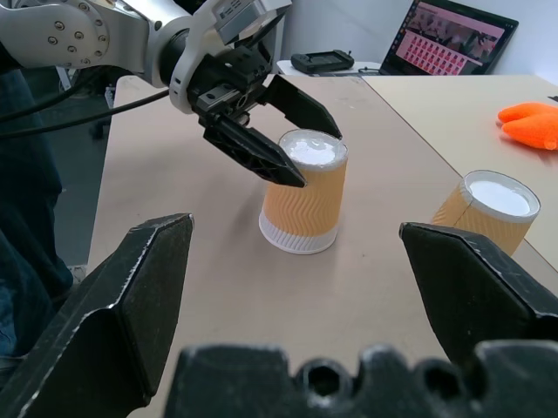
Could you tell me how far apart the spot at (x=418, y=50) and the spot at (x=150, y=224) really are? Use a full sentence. distance from the spot at (x=418, y=50) to the spot at (x=150, y=224) is roughly 103.9 centimetres
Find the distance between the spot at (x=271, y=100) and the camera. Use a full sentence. As far as I can tell, the spot at (x=271, y=100) is 29.3 centimetres from the camera.
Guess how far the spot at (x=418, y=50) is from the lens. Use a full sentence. Looking through the camera, the spot at (x=418, y=50) is about 93.2 centimetres away.
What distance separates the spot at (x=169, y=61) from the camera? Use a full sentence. Seen from the camera, the spot at (x=169, y=61) lies at a depth of 24.9 centimetres.
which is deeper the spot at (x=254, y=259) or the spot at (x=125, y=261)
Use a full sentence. Of the spot at (x=254, y=259) and the spot at (x=125, y=261), the more distant from the viewpoint is the spot at (x=254, y=259).
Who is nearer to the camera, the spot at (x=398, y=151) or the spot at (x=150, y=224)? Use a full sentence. Out of the spot at (x=398, y=151) and the spot at (x=150, y=224), closest to the camera is the spot at (x=150, y=224).
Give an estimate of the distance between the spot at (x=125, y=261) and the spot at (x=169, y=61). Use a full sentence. The 3D distance between the spot at (x=125, y=261) and the spot at (x=169, y=61) comes to 22.2 centimetres.
